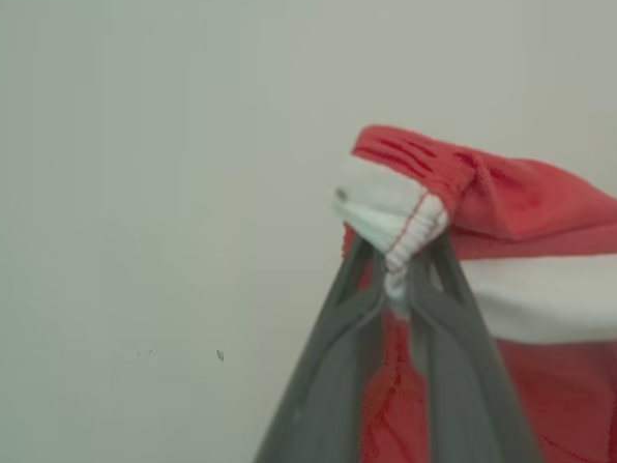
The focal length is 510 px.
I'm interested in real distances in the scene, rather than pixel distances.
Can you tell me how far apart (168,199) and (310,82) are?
14.5 cm

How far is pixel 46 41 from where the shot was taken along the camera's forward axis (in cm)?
36.3

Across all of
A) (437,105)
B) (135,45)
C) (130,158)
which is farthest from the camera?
(437,105)

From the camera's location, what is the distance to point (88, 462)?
0.356 metres

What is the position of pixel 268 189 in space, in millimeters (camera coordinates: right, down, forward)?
(-26, -30, 353)

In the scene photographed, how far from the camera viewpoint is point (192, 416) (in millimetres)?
369

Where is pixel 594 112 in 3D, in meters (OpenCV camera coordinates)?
(0.272, -0.114, 0.436)

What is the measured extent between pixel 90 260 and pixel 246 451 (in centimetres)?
17.8

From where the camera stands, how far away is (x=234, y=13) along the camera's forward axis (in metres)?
0.387

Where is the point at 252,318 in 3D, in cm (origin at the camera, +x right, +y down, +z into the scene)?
(-3.8, 6.1, 36.5)

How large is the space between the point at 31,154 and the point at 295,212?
0.524 feet

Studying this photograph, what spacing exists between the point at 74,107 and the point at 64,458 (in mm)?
232

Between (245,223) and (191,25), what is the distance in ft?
0.516

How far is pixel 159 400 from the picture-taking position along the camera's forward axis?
1.182ft

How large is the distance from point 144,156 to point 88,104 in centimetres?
7.1

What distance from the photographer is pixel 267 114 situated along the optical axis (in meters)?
0.386

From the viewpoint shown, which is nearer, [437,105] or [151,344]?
[151,344]

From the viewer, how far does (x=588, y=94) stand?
43.0 cm

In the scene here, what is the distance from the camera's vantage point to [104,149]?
329mm

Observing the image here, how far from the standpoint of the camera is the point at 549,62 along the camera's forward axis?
1.368 feet

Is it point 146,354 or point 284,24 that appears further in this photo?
point 284,24

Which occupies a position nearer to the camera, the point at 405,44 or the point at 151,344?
the point at 151,344

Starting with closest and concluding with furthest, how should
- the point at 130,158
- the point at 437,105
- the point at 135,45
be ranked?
the point at 130,158, the point at 135,45, the point at 437,105
